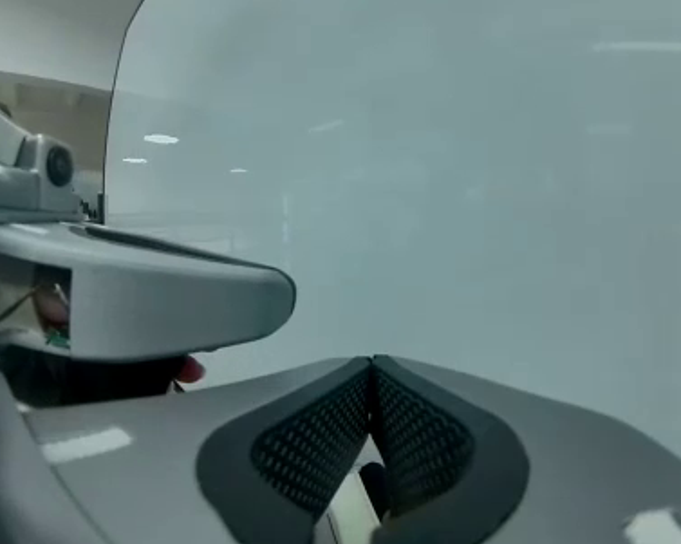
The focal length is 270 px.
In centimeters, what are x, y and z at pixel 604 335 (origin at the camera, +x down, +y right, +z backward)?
(3.3, 11.3, -8.9)

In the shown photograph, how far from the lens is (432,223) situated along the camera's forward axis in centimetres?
12.8

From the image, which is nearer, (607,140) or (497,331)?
(607,140)

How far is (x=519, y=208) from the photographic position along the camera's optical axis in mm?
102

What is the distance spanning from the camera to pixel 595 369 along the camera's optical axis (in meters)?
0.093

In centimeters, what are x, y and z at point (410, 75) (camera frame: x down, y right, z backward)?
(-10.1, 3.5, -11.5)

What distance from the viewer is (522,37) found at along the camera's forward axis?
7.8cm

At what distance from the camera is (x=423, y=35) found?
0.345 feet

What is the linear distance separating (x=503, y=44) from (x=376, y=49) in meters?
0.070

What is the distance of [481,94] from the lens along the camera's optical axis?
99mm

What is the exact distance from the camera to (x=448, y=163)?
11.6 centimetres

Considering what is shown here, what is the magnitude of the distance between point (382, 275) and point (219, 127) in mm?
213

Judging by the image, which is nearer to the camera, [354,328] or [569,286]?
[569,286]

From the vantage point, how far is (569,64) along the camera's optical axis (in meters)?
0.070

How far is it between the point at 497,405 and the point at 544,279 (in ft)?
0.212

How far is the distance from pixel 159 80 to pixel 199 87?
0.619ft

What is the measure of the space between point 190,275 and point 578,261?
0.146 metres

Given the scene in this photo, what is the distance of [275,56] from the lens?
172 millimetres

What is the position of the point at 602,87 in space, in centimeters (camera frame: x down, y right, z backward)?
(-7.0, 10.5, -6.5)

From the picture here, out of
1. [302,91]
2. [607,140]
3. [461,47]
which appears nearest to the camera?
[607,140]

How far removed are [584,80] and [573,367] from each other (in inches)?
5.05

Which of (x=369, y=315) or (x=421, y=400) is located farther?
(x=369, y=315)

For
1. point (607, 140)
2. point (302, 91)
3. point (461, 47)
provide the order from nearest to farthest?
point (607, 140)
point (461, 47)
point (302, 91)
